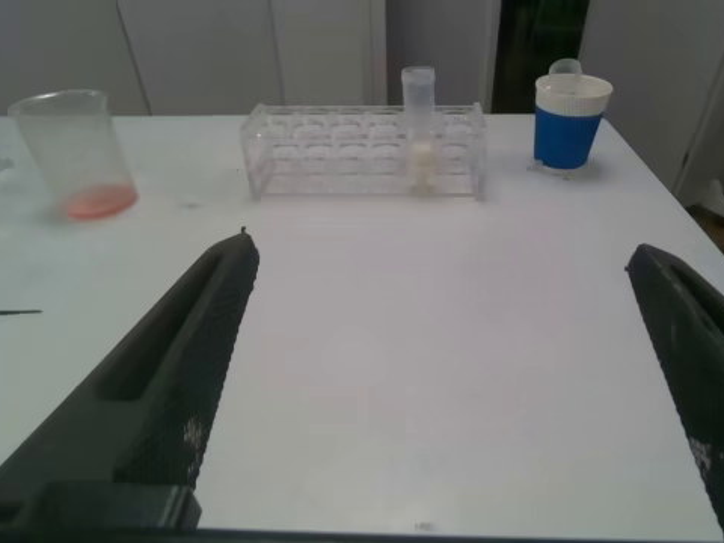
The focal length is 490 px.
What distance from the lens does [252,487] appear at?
0.269m

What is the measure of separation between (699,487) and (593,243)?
0.745 ft

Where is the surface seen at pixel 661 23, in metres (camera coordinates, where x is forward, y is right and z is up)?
(1.312, 0.845, 0.701)

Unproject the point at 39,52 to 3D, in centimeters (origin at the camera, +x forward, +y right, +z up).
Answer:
(133.8, -83.1, 56.9)

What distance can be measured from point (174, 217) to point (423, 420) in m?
0.331

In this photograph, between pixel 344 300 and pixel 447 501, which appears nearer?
pixel 447 501

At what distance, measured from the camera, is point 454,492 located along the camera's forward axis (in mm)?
256

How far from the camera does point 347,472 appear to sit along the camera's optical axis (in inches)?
10.67

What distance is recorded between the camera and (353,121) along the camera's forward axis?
533 mm

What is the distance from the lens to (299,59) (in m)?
1.300

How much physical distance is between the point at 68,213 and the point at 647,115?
1.586 meters

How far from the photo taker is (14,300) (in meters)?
0.409

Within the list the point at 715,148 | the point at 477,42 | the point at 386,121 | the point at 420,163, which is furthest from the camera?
the point at 715,148

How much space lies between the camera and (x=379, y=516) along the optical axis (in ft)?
0.820

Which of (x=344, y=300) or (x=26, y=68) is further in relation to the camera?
(x=26, y=68)

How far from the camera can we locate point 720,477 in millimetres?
79

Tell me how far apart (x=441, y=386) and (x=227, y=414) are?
0.134m

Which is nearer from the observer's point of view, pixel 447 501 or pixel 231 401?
pixel 447 501

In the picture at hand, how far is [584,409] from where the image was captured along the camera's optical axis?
289mm

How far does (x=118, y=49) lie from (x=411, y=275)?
134.6 centimetres

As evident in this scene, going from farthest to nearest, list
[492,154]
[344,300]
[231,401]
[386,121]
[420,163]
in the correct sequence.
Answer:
[492,154]
[386,121]
[420,163]
[344,300]
[231,401]

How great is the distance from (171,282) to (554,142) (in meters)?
0.400

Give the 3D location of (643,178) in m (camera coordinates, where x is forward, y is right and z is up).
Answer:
(0.510, 0.308, 0.101)
